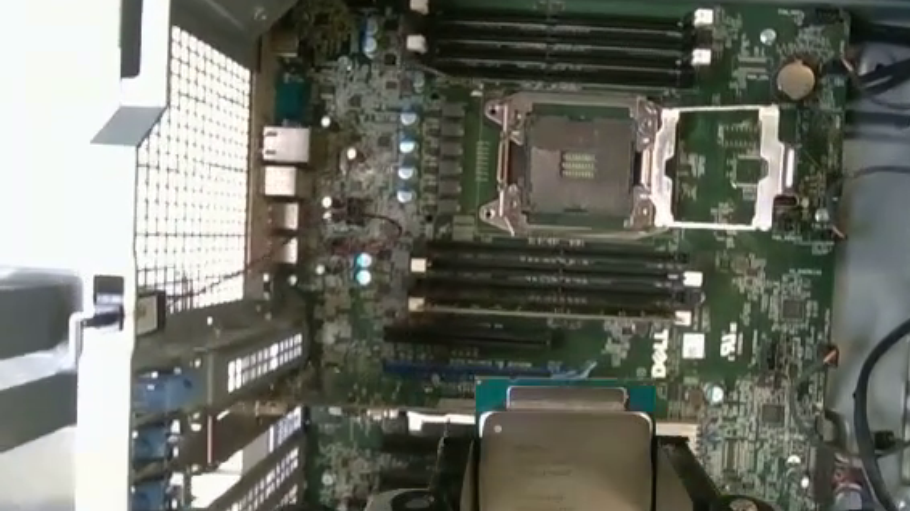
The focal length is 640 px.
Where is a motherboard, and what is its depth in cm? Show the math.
Pixel: (569, 185)
Edge pixels: (303, 232), (834, 263)
Size in the image = sqrt((834 - 303)^2 + (263 - 232)^2) = 532 px
Real size: about 29.1 cm
Depth = focal length * real size / size in the image = 640 * 29.1 / 532 = 35.0 cm
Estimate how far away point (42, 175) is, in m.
0.371
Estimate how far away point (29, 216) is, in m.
0.373
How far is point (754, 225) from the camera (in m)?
0.316
